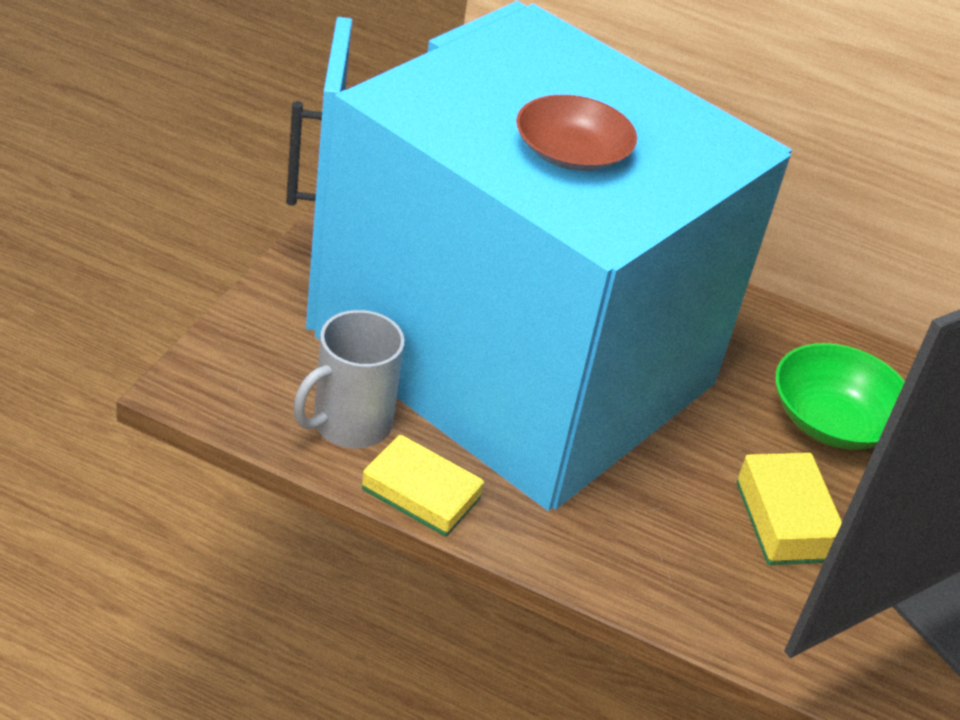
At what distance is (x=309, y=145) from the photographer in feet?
9.32

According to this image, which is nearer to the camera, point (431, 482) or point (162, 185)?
point (431, 482)

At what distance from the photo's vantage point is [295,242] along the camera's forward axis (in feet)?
5.37

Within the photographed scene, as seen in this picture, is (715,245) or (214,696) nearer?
(715,245)

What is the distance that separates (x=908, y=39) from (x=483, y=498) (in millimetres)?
759

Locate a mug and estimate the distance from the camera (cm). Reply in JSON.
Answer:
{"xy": [354, 388], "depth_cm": 137.1}

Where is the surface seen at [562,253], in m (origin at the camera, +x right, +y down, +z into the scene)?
(0.067, -0.087, 1.231)

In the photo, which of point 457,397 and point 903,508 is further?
point 457,397

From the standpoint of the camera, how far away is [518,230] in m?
1.25

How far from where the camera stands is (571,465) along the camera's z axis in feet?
4.49

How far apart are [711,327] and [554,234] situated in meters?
0.29

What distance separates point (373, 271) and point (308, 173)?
4.601 feet

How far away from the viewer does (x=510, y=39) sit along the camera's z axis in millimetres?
1448

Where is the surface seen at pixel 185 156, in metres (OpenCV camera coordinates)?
(-0.538, -0.372, 2.763)

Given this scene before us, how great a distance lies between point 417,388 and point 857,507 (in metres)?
0.49

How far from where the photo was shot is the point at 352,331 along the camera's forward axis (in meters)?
1.42

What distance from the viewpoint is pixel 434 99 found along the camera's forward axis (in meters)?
1.35

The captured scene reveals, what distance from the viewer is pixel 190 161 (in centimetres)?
275.4

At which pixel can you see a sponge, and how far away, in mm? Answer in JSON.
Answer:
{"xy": [788, 507], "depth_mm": 1387}
